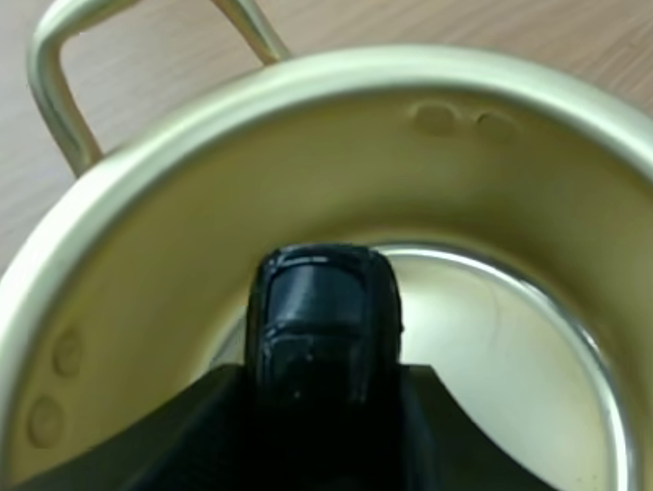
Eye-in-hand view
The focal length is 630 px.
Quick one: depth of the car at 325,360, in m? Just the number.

0.105

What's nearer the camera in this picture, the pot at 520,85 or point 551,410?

pot at 520,85

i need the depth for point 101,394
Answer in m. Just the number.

0.151

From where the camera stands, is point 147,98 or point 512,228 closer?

point 512,228

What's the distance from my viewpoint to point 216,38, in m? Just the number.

0.247

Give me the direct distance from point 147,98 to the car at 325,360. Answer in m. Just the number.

0.165

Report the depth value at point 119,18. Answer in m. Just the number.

0.256

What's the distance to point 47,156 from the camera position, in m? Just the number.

0.232

